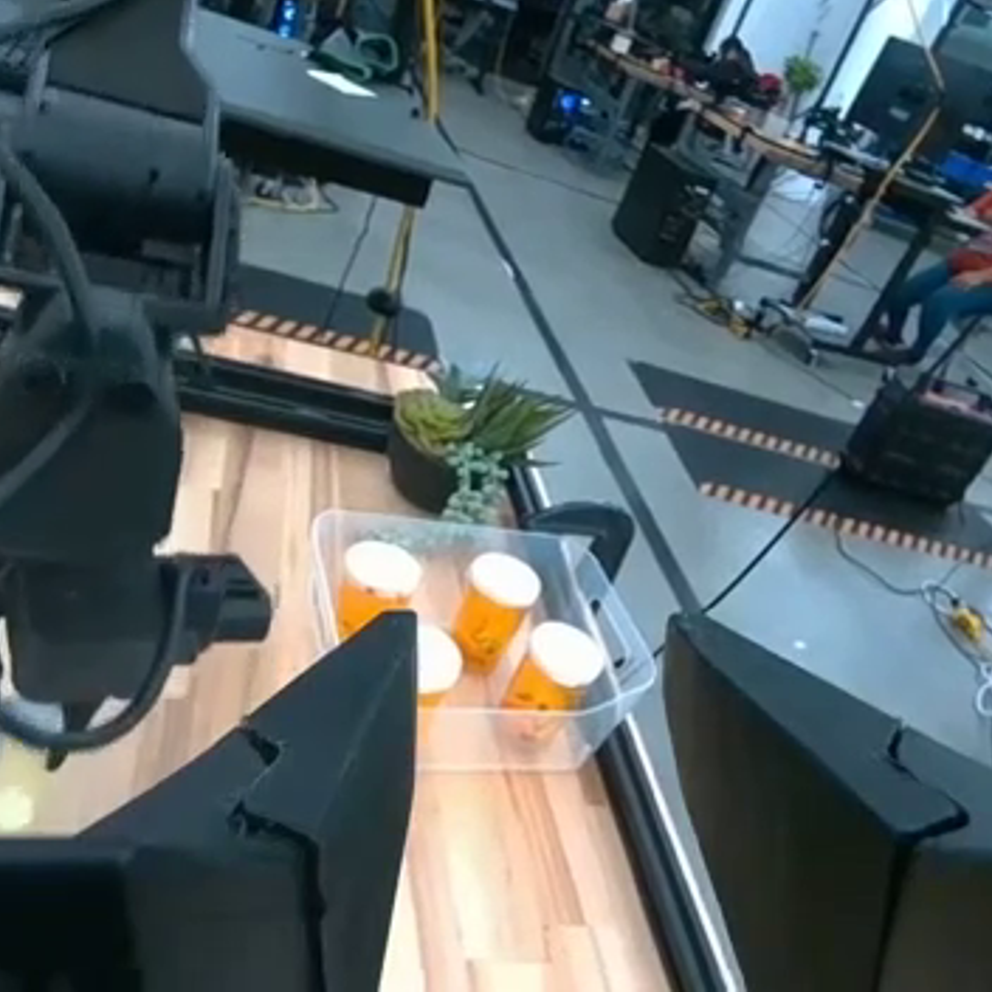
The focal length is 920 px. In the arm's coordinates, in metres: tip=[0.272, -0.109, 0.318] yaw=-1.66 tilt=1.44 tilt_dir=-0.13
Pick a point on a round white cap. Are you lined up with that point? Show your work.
Round white cap: at (565, 652)
Where the gripper would land if lowered straight down: below the image
Offset right in the image ≈ 0.139 m
Offset up in the image ≈ 0.343 m
Image right, in the arm's axes = (cos(yaw), sin(yaw)) = (cos(-1.66), sin(-1.66)) = (-0.089, -0.996)
Image up, in the arm's axes = (-sin(yaw), cos(yaw)) = (0.996, -0.089)
Move = offset right * image right + offset up * image up = 0.139 * (-0.089, -0.996) + 0.343 * (0.996, -0.089) = (0.329, -0.169) m
New position = tip + move = (0.272, -0.109) + (0.329, -0.169) = (0.601, -0.278) m
Distance to move = sqrt(0.329^2 + (-0.169)^2) = 0.370 m
Lined up (within 0.02 m)? 0.370 >= 0.02, so no
